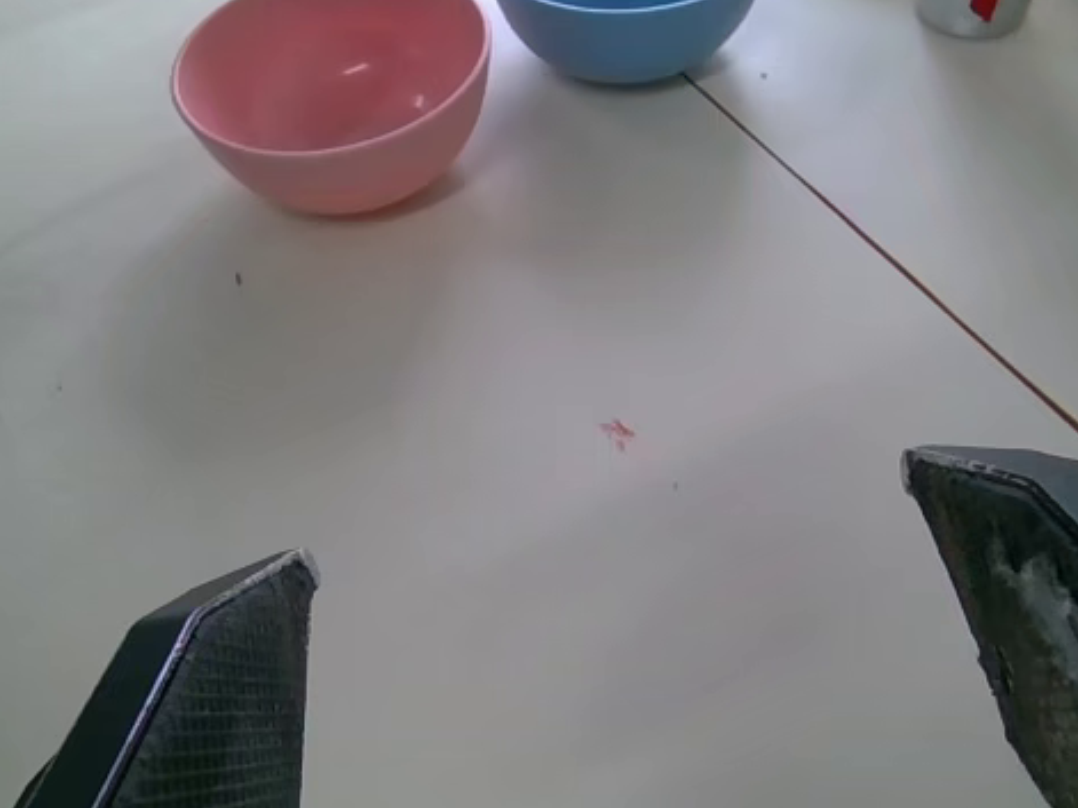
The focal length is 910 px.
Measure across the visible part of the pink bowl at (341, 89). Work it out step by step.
Physical size ~ 12.2 cm
Endpoints: (172, 89), (484, 89)
Size in pixels = 484 - 172 = 312 px
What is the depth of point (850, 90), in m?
0.39
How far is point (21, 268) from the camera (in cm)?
38.2
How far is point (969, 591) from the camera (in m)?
0.09
